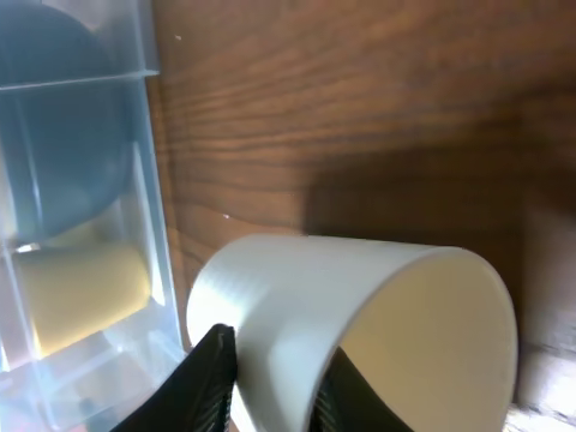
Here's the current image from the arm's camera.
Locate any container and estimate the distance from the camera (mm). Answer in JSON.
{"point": [150, 180], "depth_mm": 260}

